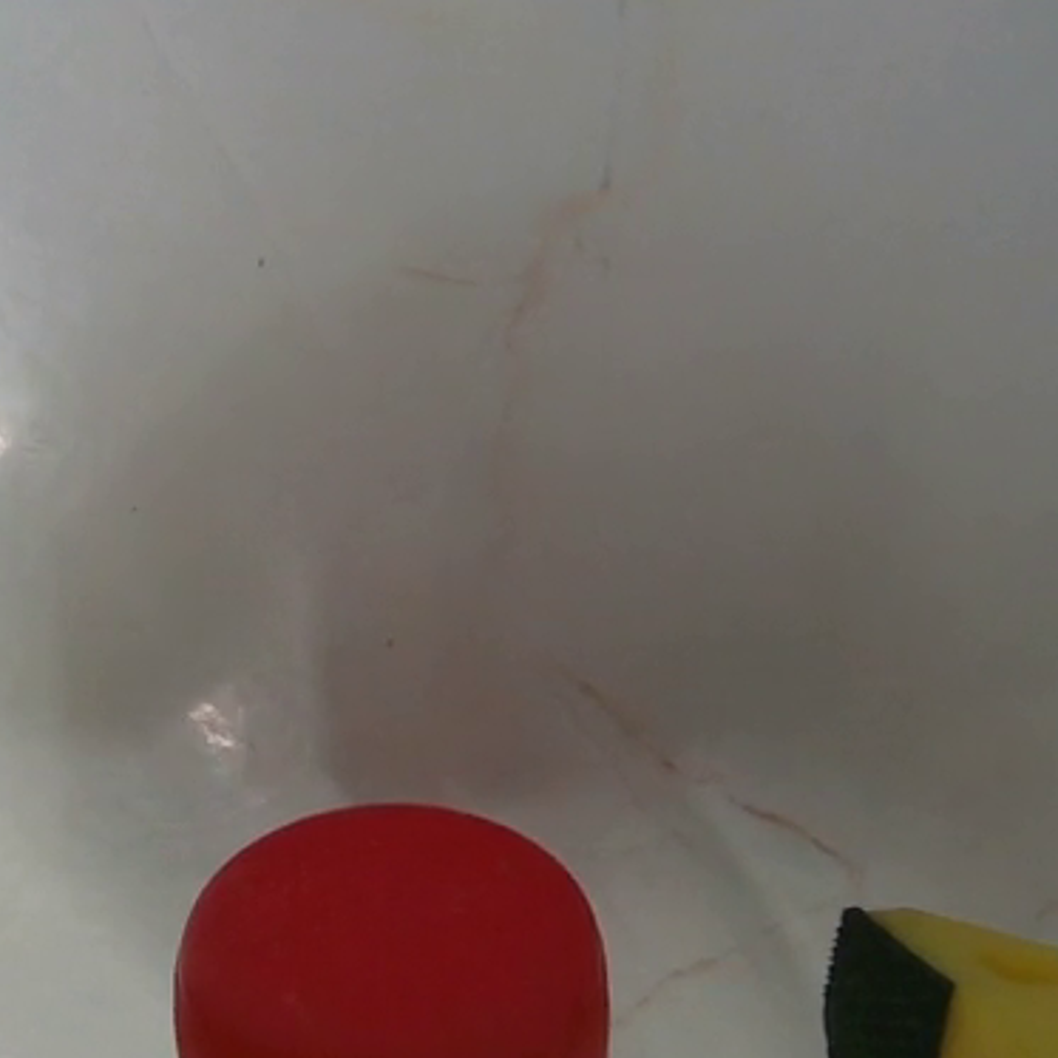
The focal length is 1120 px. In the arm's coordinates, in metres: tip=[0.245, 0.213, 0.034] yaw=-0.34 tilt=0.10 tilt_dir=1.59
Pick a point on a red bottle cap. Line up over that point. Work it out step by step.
Red bottle cap: pixel (395, 1008)
Spot straight below the gripper: (396, 951)
Gap right in the picture ≈ 0.000 m
Gap up in the picture ≈ 0.002 m
Picture right, in the arm's axes = (cos(yaw), sin(yaw)) = (cos(-0.34), sin(-0.34)) = (0.943, -0.333)
Picture up, in the arm's axes = (-sin(yaw), cos(yaw)) = (0.333, 0.943)
Move = gap right × picture right + gap up × picture up = 0.000 × (0.943, -0.333) + 0.002 × (0.333, 0.943) = (0.001, 0.002) m
Target = tip + move = (0.245, 0.213) + (0.001, 0.002) = (0.246, 0.215) m
Length of the move = √(0.001² + 0.002²) = 0.002 m
Lined up before moving (within 0.02 m)? 0.002 < 0.02, so yes
